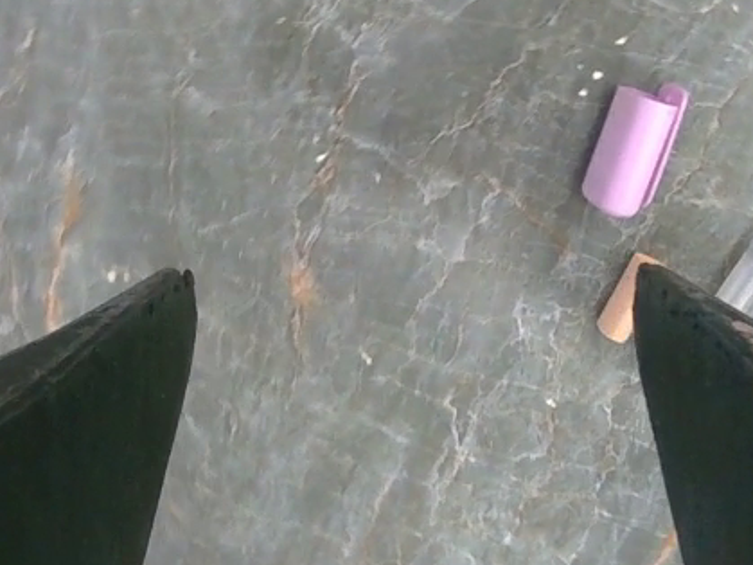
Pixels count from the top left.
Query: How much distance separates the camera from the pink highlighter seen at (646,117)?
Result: About 24.1 centimetres
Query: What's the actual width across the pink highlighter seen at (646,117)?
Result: About 2.2 centimetres
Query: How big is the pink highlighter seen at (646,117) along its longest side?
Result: About 4.0 centimetres
